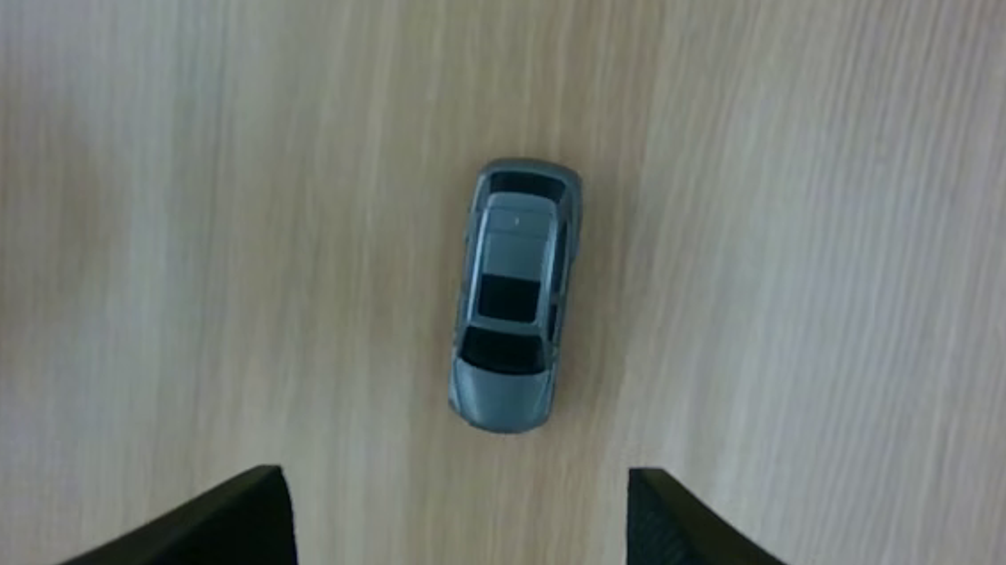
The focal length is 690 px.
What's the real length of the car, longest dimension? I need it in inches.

About 2.6 inches.

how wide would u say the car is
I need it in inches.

The car: about 1.0 inches.

